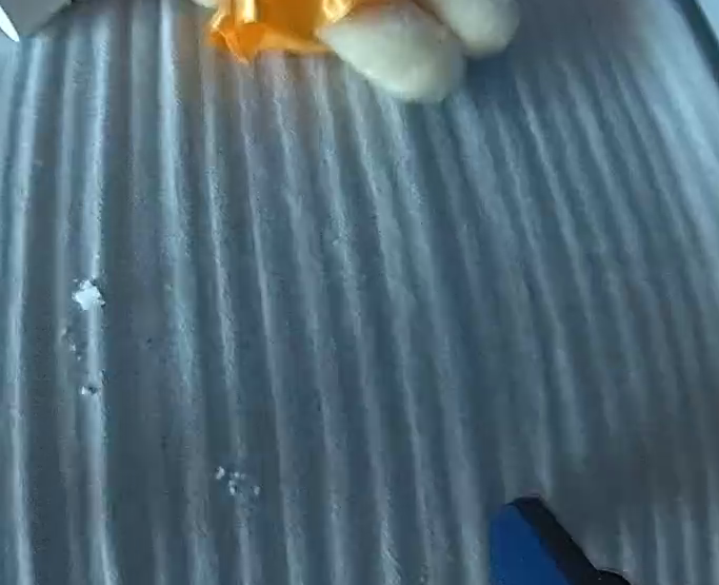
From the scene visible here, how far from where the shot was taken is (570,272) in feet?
0.450

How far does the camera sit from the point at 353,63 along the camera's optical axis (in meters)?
0.141

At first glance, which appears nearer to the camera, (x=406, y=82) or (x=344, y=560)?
(x=344, y=560)

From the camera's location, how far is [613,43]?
0.164 meters

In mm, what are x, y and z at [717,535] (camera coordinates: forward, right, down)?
(122, 82, 51)

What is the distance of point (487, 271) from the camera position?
13.4 centimetres

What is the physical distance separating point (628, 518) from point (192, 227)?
0.108 m

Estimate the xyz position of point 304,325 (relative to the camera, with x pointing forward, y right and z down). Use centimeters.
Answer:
(12.4, -1.0, 0.6)

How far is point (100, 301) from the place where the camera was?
0.119 m

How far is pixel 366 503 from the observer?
0.114m

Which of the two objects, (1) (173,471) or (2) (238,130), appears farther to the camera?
(2) (238,130)

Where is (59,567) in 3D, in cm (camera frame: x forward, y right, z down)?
(10.1, -5.3, 5.0)

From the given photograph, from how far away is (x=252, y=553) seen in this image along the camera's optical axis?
10.8cm

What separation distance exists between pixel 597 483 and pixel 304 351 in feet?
0.214

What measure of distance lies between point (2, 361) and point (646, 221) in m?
0.146

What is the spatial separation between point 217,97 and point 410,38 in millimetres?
45

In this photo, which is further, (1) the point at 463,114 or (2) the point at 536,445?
(1) the point at 463,114

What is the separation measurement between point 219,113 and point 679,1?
0.468 feet

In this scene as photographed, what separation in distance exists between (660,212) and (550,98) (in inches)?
1.52

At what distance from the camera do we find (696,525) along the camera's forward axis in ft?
0.400

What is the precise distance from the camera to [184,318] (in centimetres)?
12.1
